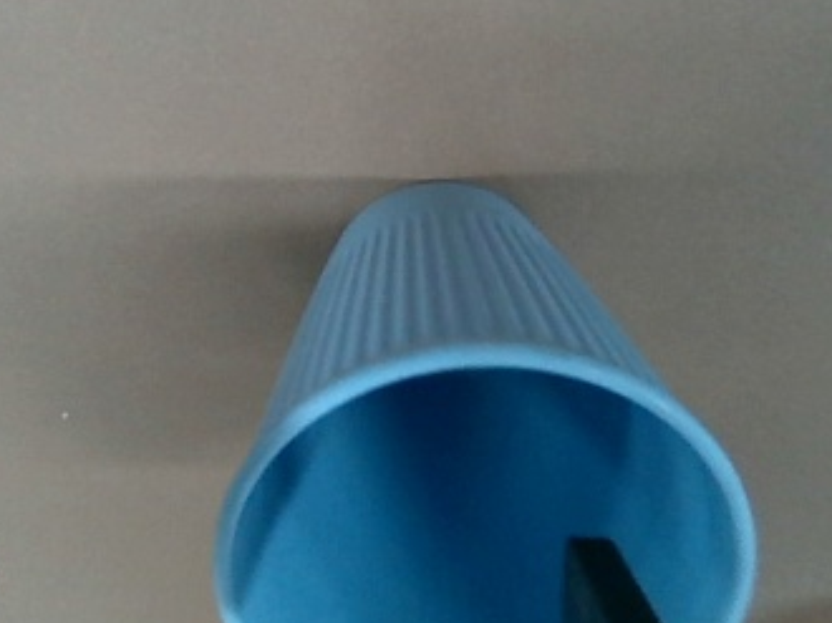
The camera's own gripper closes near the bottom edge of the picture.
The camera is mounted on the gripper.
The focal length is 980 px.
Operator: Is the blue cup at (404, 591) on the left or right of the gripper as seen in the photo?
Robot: right
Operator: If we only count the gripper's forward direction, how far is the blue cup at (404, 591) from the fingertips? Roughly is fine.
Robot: 0.03 metres along the approach axis.
